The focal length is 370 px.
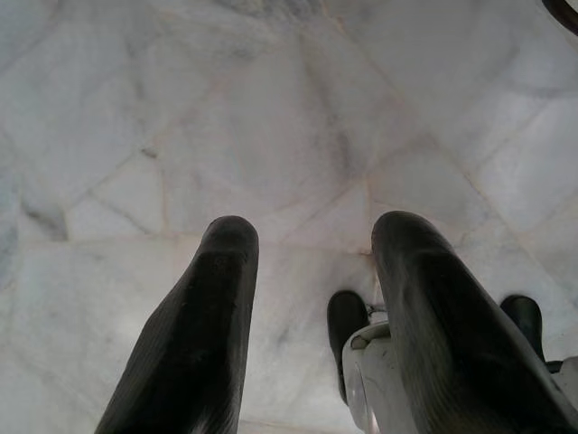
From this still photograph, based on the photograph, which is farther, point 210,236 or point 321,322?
point 321,322

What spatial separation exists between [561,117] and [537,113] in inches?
1.61

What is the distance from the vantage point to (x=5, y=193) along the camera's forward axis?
0.73 meters

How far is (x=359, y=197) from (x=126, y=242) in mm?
448

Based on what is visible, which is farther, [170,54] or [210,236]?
[170,54]

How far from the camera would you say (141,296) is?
689 millimetres

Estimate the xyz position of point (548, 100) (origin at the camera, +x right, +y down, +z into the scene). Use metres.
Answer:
(0.465, -0.205, 0.653)

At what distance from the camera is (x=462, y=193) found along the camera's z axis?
65.1 cm

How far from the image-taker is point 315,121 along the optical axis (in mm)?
677

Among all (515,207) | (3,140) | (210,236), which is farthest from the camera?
(3,140)

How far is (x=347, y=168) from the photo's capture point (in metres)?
0.67

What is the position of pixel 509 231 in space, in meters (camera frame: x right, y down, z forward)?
(0.387, 0.029, 0.642)

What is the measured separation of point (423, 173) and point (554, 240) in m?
0.26

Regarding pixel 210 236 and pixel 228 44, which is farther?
pixel 228 44

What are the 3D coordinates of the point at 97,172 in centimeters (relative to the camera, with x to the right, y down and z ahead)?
(-37.8, -8.3, 71.1)

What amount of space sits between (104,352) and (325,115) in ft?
2.01

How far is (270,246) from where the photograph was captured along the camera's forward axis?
67.0cm

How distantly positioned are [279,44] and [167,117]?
10.03 inches

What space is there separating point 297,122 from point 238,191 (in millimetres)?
168

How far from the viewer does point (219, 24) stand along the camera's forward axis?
70.6 centimetres

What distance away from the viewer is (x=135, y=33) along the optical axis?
72.1 cm

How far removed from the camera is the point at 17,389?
0.70 meters

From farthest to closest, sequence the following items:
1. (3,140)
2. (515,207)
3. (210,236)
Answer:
(3,140) → (515,207) → (210,236)
